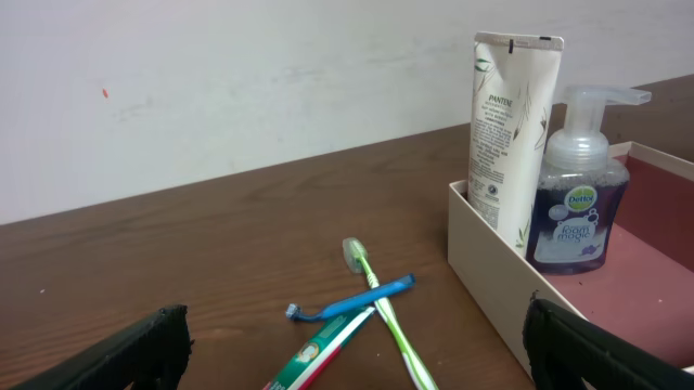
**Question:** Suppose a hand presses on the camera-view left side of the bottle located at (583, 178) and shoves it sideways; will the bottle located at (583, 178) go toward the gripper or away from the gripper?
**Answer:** Away from the gripper

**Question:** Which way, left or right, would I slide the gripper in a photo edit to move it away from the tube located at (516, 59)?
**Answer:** Left

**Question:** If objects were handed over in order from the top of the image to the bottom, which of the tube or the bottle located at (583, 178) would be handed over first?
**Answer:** The tube

